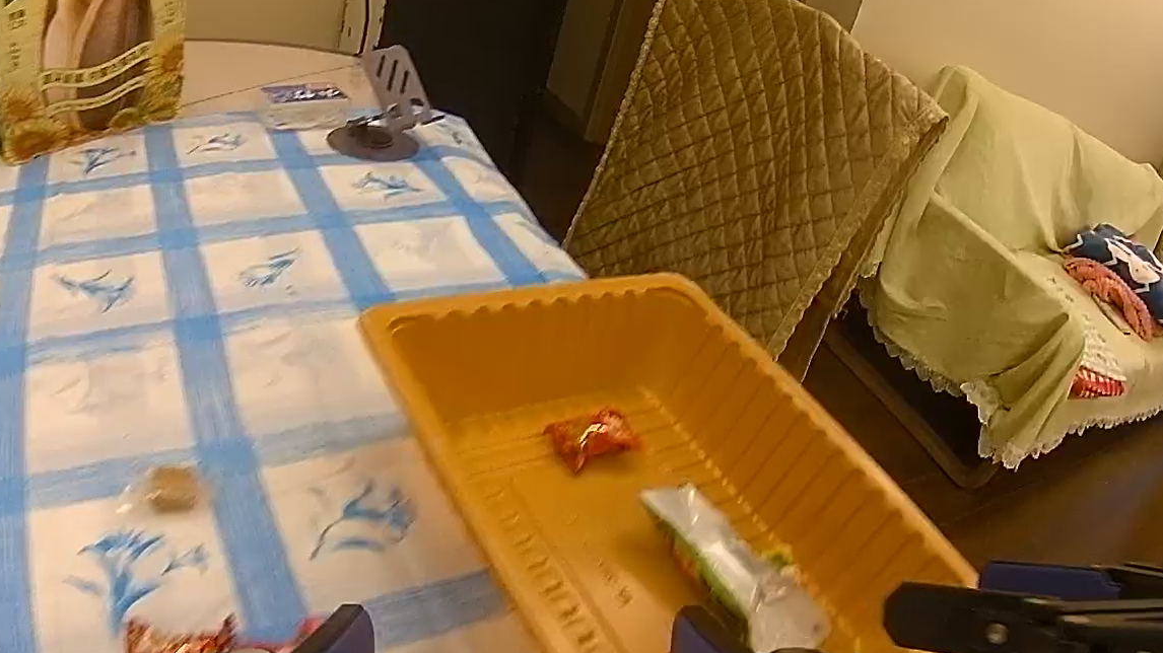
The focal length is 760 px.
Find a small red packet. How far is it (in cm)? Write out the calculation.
Position in the image: (589, 436)
Edges: (554, 454), (624, 421)
Span in the image = sqrt((624 - 554)**2 + (454 - 421)**2) = 77 px
Real span ~ 4.4 cm
Depth = focal length * real span / span in the image = 760 * 4.4 / 77 = 43.4 cm
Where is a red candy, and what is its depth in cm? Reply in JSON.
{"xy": [176, 647], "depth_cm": 26.5}
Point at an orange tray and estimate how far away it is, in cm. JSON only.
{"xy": [790, 424], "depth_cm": 39.6}
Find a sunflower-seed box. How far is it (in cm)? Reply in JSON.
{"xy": [84, 13], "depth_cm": 49.4}
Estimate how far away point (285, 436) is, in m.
0.38
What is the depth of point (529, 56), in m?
1.11
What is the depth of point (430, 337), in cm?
37.7
